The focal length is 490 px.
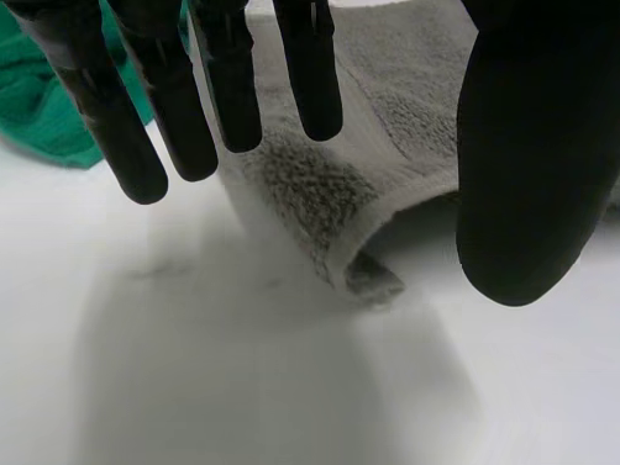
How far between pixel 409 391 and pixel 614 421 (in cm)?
6.2

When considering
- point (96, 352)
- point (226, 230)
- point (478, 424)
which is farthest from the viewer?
point (226, 230)

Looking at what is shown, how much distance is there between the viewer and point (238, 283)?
0.194 m

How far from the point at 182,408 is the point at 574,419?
124mm

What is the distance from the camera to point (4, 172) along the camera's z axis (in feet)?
0.949

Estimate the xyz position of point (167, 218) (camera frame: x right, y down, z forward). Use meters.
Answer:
(-0.068, -0.006, 0.231)

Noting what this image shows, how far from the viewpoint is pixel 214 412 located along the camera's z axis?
0.155 m

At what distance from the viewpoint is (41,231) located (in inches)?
8.97

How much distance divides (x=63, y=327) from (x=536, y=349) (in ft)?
0.571

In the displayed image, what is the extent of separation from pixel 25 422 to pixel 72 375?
0.066 feet

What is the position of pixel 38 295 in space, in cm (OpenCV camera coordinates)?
(-11.3, 2.6, 19.9)

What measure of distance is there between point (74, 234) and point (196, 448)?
125 millimetres

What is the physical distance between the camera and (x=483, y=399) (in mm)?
151

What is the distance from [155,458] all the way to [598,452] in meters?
0.134

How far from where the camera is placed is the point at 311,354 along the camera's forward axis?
16.7 centimetres

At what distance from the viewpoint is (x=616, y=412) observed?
0.487ft

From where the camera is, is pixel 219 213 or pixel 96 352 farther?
pixel 219 213

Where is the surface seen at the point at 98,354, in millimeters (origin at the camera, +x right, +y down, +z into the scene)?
(-78, 45, 175)

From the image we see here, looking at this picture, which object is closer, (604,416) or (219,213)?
(604,416)

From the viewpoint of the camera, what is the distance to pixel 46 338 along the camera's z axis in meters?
0.183

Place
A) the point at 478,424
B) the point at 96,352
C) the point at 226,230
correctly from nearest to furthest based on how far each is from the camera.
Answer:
the point at 478,424, the point at 96,352, the point at 226,230

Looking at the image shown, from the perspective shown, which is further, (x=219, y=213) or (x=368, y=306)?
(x=219, y=213)

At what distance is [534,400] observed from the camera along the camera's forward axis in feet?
0.494
